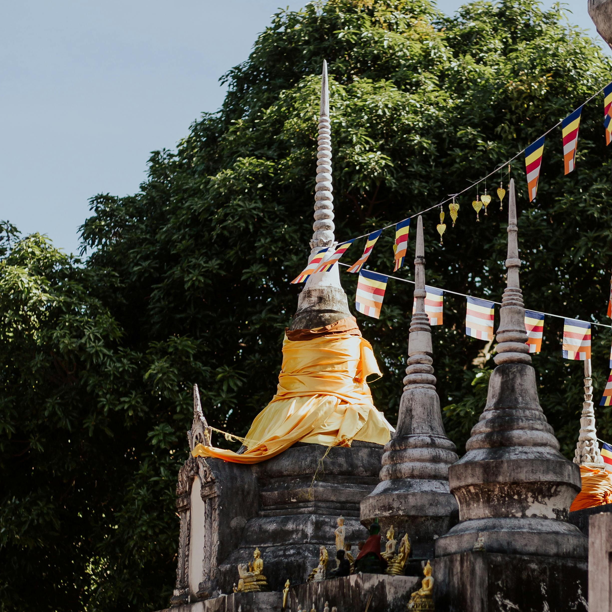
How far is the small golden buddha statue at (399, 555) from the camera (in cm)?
987.5
